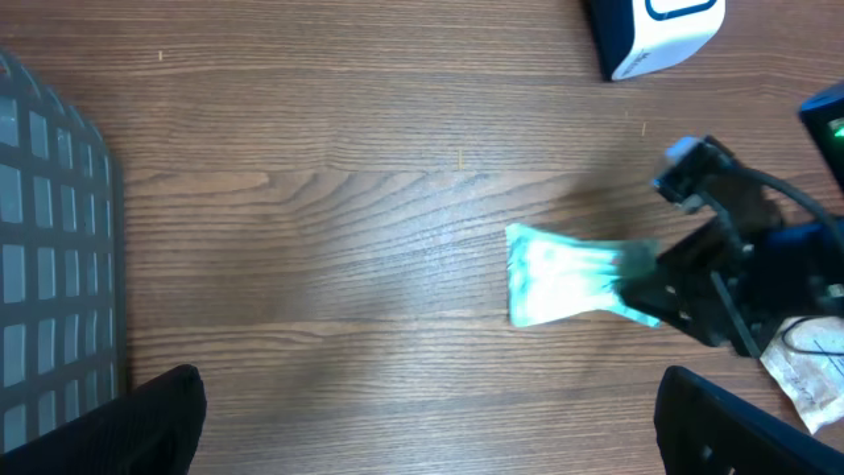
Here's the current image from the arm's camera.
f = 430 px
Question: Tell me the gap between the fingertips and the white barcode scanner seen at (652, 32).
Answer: 37.4 cm.

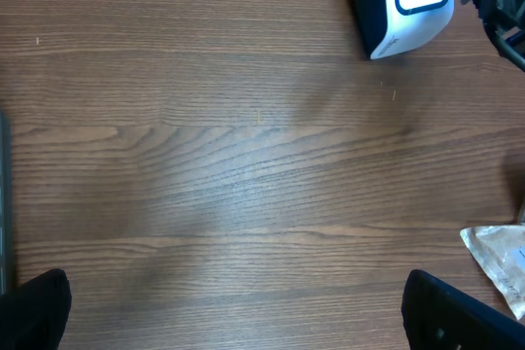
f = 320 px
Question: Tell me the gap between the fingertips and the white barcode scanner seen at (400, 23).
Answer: 37.4 cm.

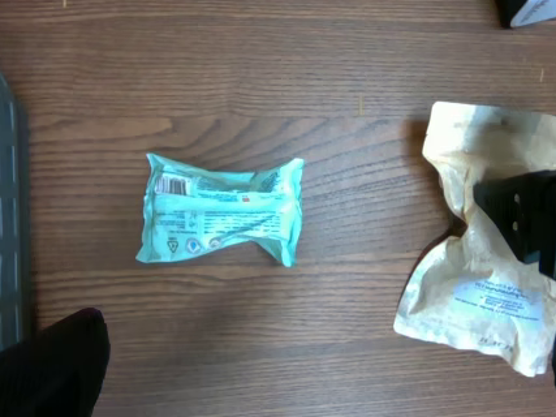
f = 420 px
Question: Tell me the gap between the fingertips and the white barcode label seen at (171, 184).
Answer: 25.7 cm.

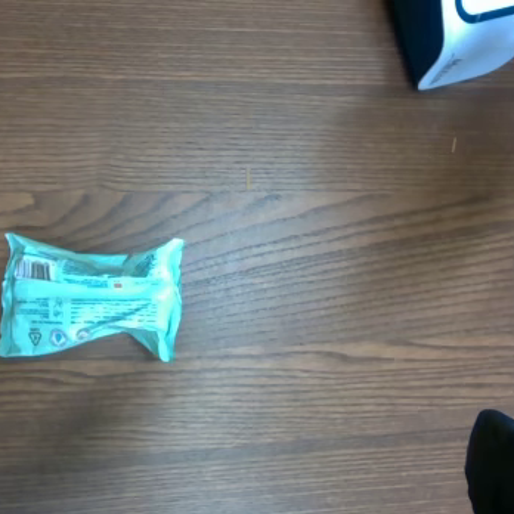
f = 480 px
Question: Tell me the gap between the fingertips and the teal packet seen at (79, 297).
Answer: 24.0 cm.

